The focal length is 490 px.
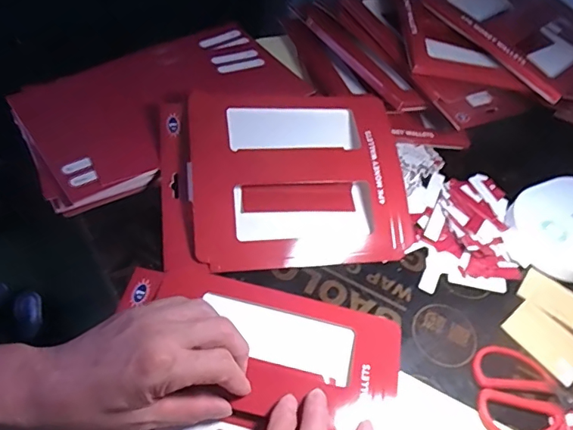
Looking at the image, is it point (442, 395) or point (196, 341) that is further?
point (442, 395)

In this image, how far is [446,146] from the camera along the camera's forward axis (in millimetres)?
629

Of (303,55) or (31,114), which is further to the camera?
(303,55)

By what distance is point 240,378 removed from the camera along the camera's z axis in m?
0.370

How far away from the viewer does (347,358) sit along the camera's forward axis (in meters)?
0.434

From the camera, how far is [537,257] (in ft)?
1.724

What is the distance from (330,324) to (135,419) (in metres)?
0.189

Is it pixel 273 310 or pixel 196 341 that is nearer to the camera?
pixel 196 341

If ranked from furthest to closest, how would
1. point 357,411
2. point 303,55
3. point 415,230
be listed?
point 303,55
point 415,230
point 357,411

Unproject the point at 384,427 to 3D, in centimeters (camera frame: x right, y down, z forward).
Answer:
(8.1, 17.5, 40.3)

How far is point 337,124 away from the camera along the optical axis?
560 mm

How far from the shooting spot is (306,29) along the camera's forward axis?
0.679 m

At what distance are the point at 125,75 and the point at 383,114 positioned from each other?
30.6cm

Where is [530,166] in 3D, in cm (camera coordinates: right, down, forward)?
(32.6, -6.5, 65.5)

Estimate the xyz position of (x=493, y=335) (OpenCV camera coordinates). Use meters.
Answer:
(0.199, 0.116, 0.470)

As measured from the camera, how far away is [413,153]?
0.598 m

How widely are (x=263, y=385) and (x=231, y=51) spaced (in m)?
0.420

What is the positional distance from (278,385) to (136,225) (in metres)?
0.209

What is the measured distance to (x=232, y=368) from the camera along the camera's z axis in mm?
358

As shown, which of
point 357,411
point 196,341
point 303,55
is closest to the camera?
point 196,341

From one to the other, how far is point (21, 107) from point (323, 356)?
0.431 m

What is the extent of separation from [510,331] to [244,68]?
1.431ft

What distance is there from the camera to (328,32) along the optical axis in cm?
66.9
